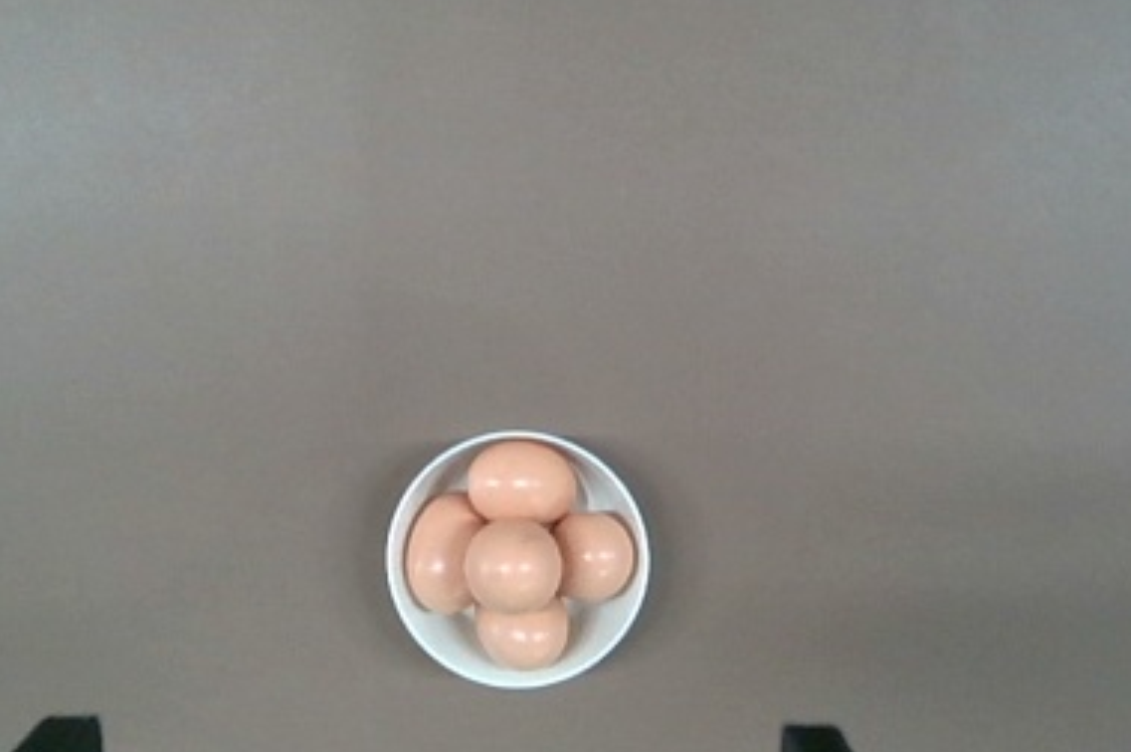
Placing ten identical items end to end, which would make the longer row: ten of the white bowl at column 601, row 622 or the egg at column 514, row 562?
The white bowl
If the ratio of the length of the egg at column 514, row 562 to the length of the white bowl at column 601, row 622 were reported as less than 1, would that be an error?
No
